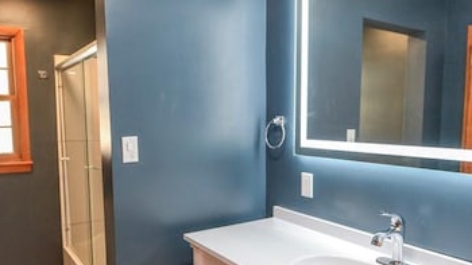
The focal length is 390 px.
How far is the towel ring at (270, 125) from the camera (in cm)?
202.0
